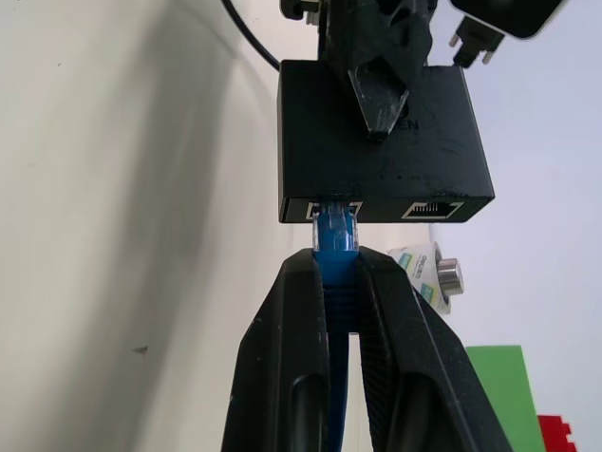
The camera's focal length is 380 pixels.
**the surface at 429,354 or the surface at 324,290 nearer to camera**
surface at 429,354

**Checking: how far is the surface at 422,183 from my camera right now? Report lengths in inches.**
4.0

**camera to the surface at 167,273 distance pls
Report lengths in inches.**
6.4

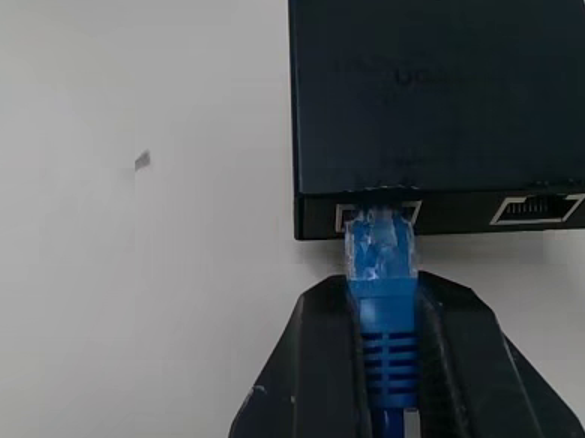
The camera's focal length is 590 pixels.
**Checking: how far is the surface at 504,192 from my camera right now? Report lengths in inches.**
3.5

**camera to the surface at 348,45 distance pls
Report lengths in inches.**
3.8

